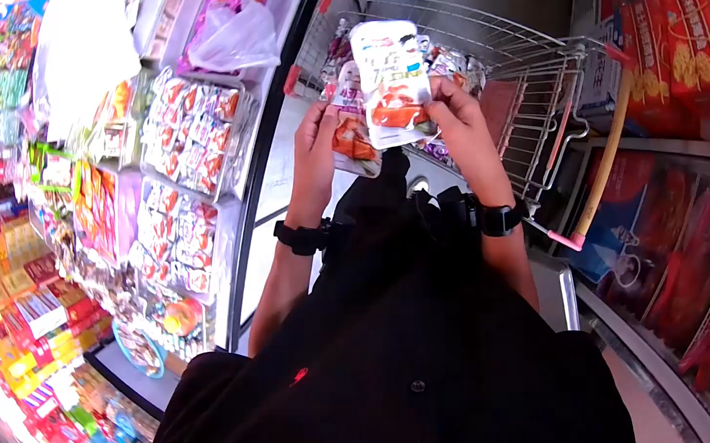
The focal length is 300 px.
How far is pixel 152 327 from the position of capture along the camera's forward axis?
0.808 metres

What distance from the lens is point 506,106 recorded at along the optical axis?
2.272 ft

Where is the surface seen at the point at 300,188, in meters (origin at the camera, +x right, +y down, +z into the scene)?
(-0.066, -0.039, 0.357)

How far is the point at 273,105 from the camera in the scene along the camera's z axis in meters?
0.723

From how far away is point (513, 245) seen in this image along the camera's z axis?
0.316 m

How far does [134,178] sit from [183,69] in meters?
0.357

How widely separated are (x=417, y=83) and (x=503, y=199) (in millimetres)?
159

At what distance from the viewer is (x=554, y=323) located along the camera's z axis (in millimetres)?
870

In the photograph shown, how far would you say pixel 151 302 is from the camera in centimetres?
87.9

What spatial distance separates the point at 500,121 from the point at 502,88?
0.136 metres

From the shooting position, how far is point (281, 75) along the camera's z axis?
0.690 meters

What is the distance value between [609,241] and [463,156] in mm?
929

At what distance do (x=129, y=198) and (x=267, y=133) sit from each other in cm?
47.5

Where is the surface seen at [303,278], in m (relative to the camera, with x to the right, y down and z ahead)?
(-0.067, 0.075, 0.386)

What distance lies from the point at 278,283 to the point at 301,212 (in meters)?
0.095

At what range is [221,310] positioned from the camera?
2.974 feet

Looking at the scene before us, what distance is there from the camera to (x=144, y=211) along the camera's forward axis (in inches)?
28.36

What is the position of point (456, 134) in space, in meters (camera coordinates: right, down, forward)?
(0.103, -0.089, 0.286)
